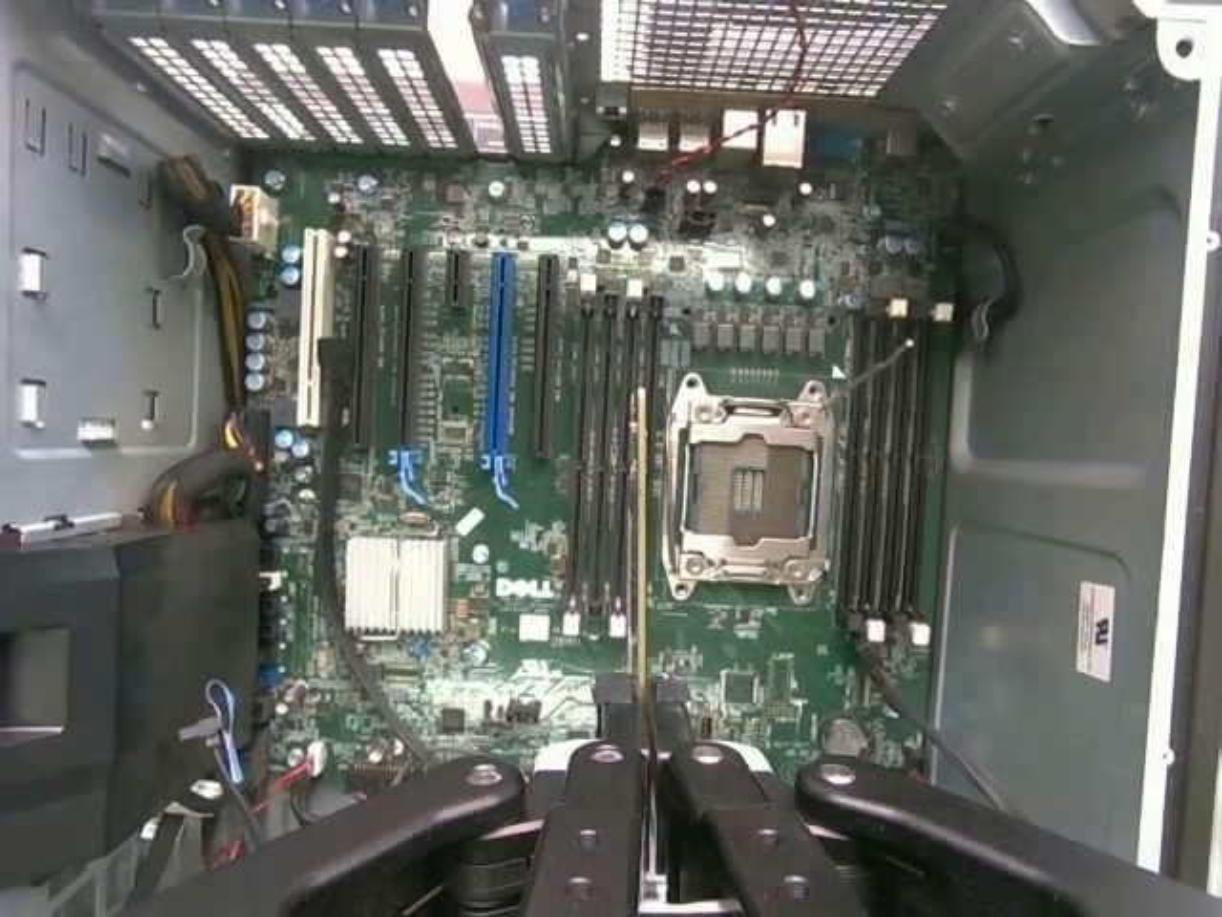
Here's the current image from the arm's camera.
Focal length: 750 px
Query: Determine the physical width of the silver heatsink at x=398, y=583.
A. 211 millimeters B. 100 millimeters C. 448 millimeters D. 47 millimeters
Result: D.
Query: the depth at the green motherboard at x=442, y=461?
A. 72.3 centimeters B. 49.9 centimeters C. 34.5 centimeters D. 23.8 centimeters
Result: C.
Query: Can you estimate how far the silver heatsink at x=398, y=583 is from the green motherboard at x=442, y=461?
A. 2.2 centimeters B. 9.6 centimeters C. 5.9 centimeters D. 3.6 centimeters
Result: C.
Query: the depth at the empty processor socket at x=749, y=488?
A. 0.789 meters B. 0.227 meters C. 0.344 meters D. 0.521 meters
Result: C.
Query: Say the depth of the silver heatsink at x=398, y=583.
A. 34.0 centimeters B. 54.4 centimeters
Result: A.
